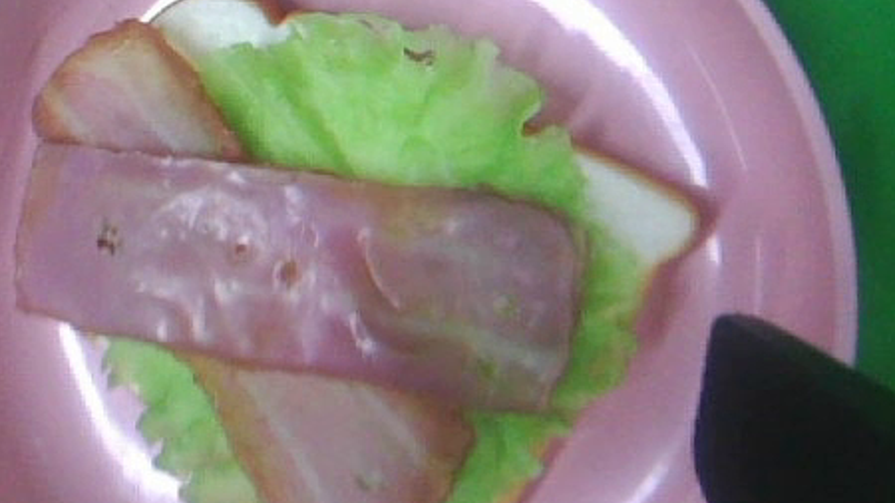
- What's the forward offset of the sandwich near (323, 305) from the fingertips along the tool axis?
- 0.077 m
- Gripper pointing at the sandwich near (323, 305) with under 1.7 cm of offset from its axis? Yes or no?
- no
